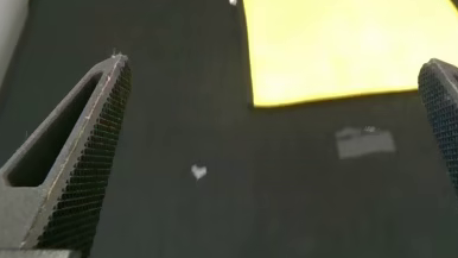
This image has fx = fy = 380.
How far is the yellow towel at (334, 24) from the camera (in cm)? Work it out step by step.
True size ≈ 28.1 cm
Edges: (248, 40), (452, 4)
Size in pixels = sqrt((452 - 248)^2 + (40 - 4)^2) = 207 px
Distance = focal length * true size / size in pixels = 380 * 28.1 / 207 = 51.6 cm
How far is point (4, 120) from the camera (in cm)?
46.1
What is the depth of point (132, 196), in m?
0.39
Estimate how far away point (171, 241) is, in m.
0.35
